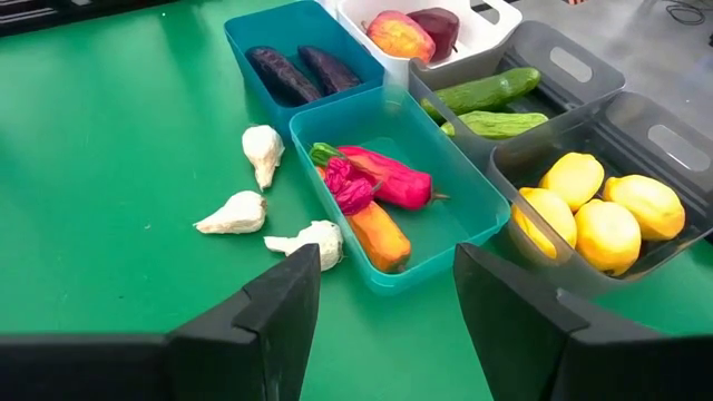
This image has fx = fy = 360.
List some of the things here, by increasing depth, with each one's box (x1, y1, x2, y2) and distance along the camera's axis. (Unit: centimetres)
1. yellow lemon: [575, 199, 642, 276], 29.3 cm
2. white garlic bulb: [264, 221, 343, 271], 30.2 cm
3. yellow lemon: [511, 187, 577, 260], 30.2 cm
4. yellow lemon: [603, 175, 685, 241], 31.3 cm
5. red pepper: [324, 157, 378, 216], 31.5 cm
6. white garlic bulb: [194, 190, 266, 234], 32.7 cm
7. yellow lemon: [539, 153, 605, 212], 32.9 cm
8. red pepper: [310, 143, 447, 211], 33.9 cm
9. white garlic bulb: [242, 125, 285, 190], 36.6 cm
10. gray plastic bin: [487, 92, 713, 297], 36.9 cm
11. green cucumber: [441, 110, 548, 139], 37.5 cm
12. blue plastic bin: [290, 87, 510, 295], 40.0 cm
13. green cucumber: [421, 67, 541, 123], 41.0 cm
14. gray plastic bin: [409, 21, 625, 169], 41.2 cm
15. dark purple eggplant: [297, 46, 362, 95], 43.3 cm
16. dark purple eggplant: [246, 47, 322, 106], 44.0 cm
17. dark purple eggplant: [408, 8, 460, 62], 45.8 cm
18. blue plastic bin: [225, 1, 384, 140], 47.9 cm
19. white plastic bin: [336, 0, 522, 86], 48.1 cm

